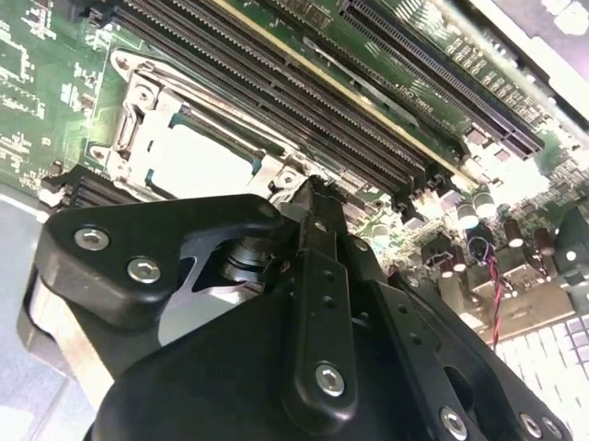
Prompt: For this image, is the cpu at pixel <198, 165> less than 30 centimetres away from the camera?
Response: yes

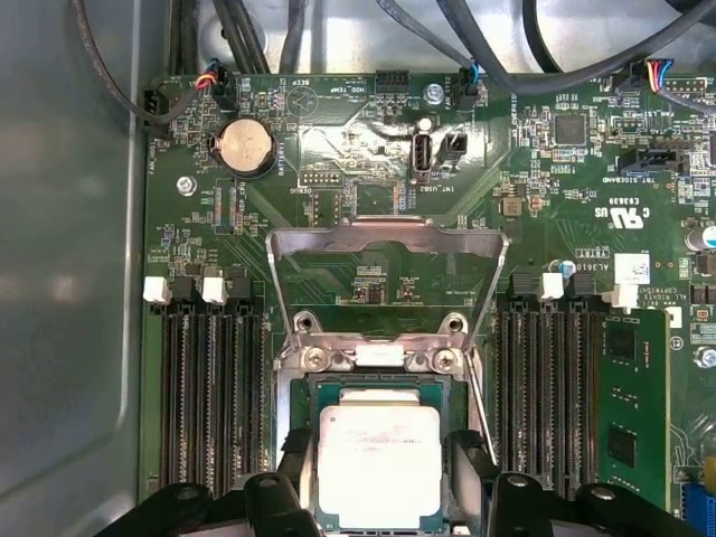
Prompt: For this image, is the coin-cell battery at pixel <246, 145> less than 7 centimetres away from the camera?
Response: no

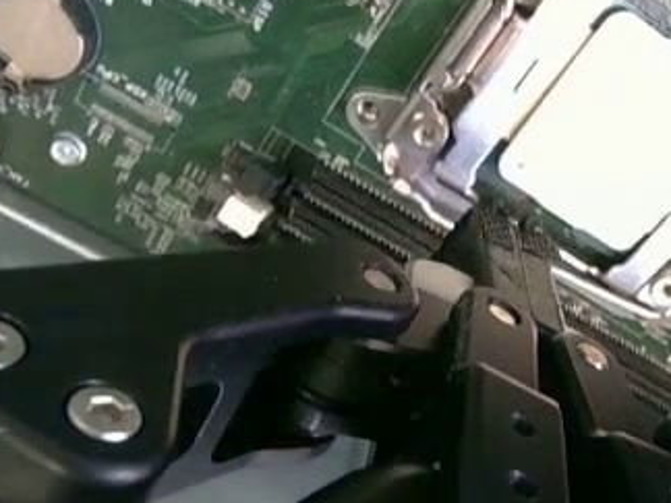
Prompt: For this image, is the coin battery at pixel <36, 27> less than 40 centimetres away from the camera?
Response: yes

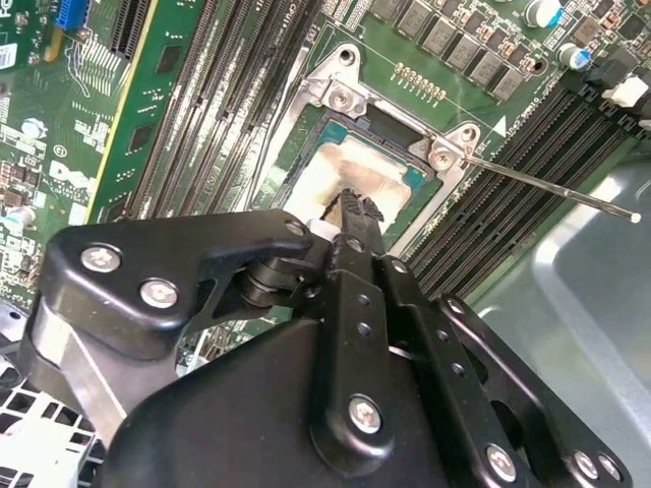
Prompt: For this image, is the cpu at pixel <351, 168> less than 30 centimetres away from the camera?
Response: yes

